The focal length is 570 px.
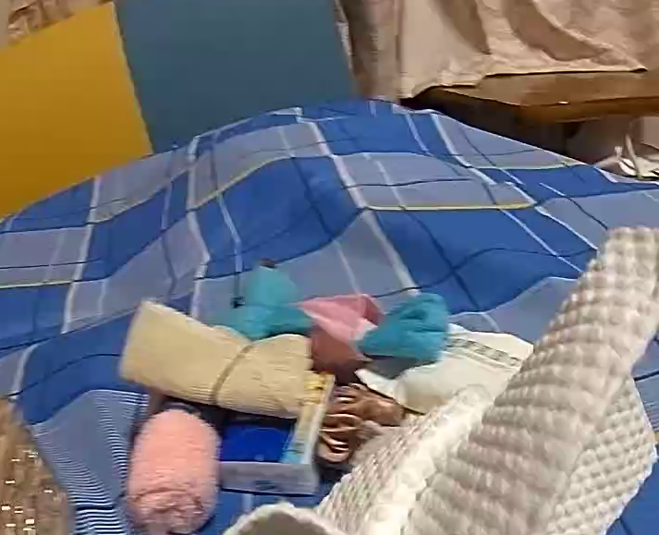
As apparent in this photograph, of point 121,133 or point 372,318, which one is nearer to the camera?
point 372,318

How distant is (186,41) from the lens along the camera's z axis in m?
0.95

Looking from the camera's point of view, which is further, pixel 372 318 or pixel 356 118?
pixel 356 118

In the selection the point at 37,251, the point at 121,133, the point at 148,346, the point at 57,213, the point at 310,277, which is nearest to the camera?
the point at 148,346

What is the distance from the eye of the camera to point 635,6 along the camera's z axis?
1172 millimetres

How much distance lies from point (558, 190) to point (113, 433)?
0.49m

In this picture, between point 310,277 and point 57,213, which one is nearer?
point 310,277

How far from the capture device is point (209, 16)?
0.96 m

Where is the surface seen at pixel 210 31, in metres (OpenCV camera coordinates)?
(-0.211, -0.438, 0.958)

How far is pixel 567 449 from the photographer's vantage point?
74 millimetres

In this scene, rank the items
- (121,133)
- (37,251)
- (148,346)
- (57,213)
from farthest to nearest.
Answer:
(121,133), (57,213), (37,251), (148,346)

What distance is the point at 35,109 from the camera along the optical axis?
0.91m

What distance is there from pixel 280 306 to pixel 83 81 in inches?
31.41

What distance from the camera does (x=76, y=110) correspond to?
92.2cm

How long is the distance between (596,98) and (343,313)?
0.81 m

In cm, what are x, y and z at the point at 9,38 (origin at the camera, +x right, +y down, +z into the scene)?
(-68.4, -55.2, 104.3)

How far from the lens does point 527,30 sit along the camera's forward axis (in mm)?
1188

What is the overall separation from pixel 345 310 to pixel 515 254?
174 mm

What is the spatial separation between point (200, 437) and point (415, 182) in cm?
37.7

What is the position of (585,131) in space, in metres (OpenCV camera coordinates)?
(0.485, -0.289, 1.013)

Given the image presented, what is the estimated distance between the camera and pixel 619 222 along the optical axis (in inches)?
19.40

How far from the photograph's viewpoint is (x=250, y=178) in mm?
639

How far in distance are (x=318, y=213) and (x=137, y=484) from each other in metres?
0.36
